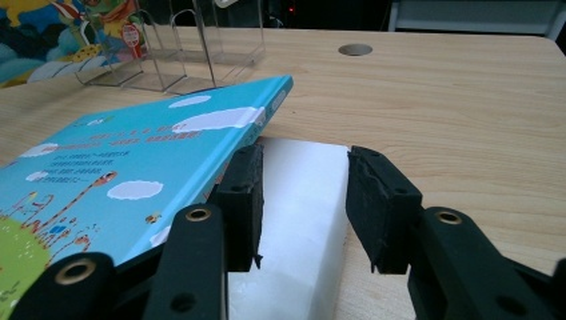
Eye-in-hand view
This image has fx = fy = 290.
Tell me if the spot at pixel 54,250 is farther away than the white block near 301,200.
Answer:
No
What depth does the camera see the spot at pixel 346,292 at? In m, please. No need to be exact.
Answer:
It's 0.16 m away.
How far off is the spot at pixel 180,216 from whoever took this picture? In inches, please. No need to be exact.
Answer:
3 in.
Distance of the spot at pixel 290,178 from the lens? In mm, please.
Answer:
I'd say 181 mm.
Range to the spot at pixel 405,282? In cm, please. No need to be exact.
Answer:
The spot at pixel 405,282 sits about 16 cm away.
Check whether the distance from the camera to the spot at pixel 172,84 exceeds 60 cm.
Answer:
No
